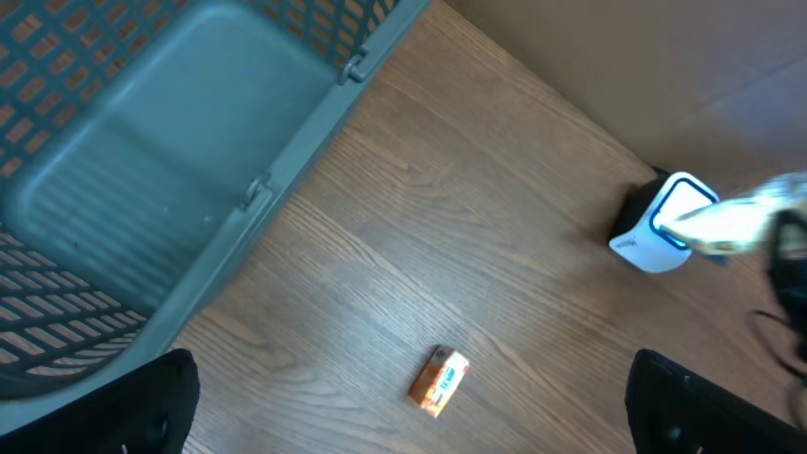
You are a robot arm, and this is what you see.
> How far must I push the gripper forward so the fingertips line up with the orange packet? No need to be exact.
10 inches
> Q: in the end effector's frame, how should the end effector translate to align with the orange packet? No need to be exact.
right: 1 inch / down: 11 inches
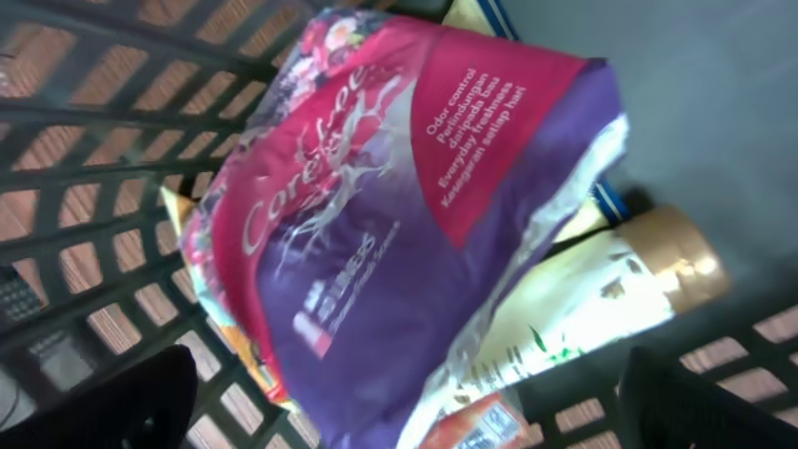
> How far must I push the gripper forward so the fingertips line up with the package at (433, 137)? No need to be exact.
2 inches
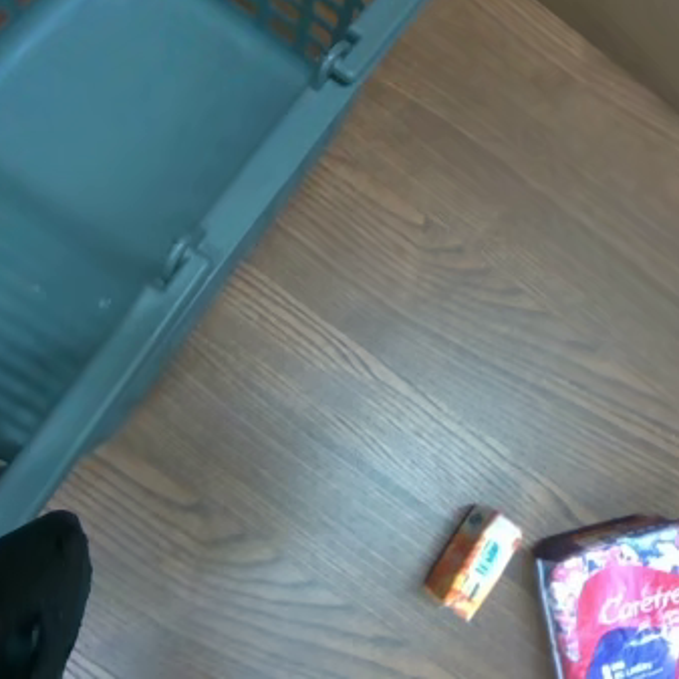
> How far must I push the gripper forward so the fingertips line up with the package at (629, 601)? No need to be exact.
11 inches
